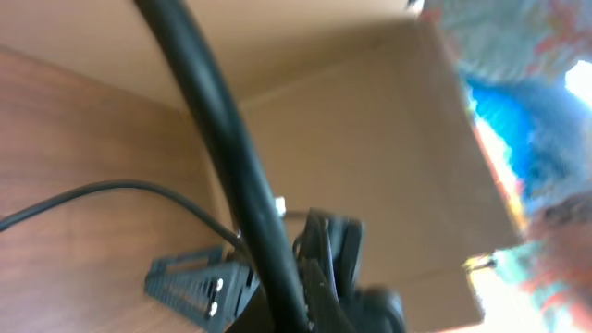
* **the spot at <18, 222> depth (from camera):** 458 millimeters.
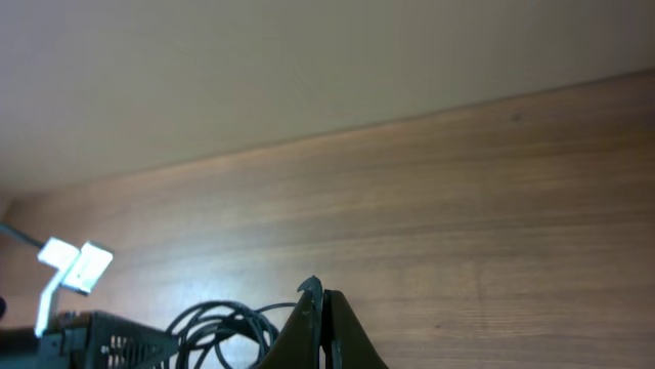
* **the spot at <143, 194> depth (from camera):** 747 millimeters.
